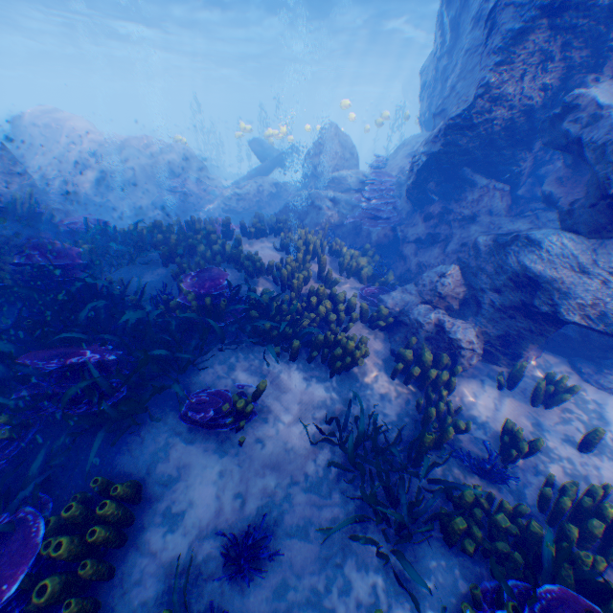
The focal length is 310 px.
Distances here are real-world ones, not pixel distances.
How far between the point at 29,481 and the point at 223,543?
2.51 m

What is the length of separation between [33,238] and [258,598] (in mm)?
7922

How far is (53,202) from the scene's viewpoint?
9.51 metres

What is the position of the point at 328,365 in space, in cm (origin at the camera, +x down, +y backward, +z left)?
(115, -600, -42)

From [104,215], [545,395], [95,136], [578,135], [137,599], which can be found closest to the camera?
[137,599]

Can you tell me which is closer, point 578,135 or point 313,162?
point 578,135

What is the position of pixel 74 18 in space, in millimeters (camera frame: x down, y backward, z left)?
(-24093, -25656, 19443)

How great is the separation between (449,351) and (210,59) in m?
47.0

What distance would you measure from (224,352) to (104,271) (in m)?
3.33

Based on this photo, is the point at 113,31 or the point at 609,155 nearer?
the point at 609,155

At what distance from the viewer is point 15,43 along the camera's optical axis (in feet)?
110

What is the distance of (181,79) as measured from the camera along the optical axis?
169 feet

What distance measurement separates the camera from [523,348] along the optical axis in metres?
6.07

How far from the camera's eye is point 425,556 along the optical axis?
3811mm

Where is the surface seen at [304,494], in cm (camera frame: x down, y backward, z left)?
(260, -424, 3)

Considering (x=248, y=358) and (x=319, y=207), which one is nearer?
(x=248, y=358)

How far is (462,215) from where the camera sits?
25.2 feet

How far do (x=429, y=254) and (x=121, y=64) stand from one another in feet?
180

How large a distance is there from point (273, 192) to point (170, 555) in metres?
15.3

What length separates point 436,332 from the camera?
593cm

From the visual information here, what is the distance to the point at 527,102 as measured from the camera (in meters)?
6.19

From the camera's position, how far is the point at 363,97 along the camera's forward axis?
65375 millimetres

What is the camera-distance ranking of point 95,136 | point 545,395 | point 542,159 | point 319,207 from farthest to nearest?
point 95,136 > point 319,207 > point 542,159 > point 545,395
